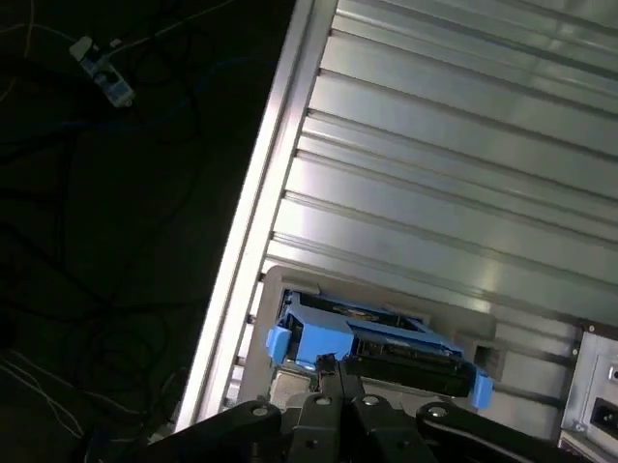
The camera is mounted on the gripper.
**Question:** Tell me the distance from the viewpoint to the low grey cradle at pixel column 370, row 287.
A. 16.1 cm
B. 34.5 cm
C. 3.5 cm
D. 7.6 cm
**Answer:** B

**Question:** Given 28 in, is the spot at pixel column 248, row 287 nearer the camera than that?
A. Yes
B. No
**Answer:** A

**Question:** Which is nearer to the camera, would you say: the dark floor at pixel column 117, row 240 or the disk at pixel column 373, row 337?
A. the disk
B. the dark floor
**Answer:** A

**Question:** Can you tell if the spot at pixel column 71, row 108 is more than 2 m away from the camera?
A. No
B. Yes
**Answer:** A

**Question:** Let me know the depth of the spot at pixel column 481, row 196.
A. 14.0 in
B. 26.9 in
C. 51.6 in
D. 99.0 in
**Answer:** A

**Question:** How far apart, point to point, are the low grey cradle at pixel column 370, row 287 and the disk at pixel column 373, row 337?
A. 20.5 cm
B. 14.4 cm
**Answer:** B

